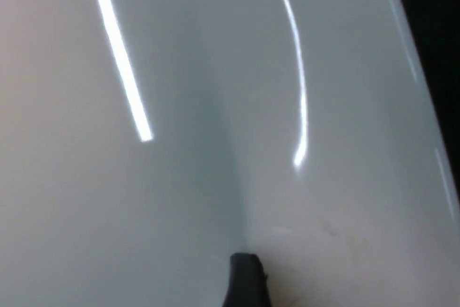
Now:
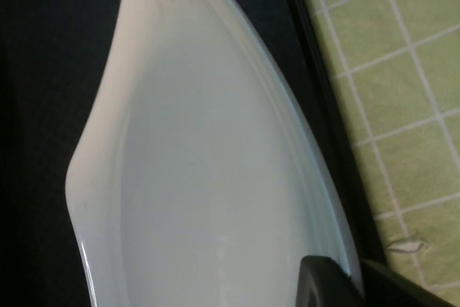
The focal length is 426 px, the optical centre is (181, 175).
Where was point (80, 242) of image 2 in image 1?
out of view
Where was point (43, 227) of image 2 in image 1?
out of view
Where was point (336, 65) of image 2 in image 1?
out of view
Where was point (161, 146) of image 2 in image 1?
out of view
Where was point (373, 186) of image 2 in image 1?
out of view
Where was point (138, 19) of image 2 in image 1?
out of view
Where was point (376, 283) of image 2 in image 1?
on the gripper
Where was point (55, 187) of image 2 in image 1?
out of view
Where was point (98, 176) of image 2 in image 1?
out of view
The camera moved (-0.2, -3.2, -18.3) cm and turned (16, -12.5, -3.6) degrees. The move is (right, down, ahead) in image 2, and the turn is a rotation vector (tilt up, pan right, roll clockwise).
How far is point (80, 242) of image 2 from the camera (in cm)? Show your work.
In image 1: out of view, so can't triangulate
Depth by eye ≈ 33.4 cm
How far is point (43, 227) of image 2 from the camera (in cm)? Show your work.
In image 1: out of view, so can't triangulate
Depth by eye ≈ 36.3 cm
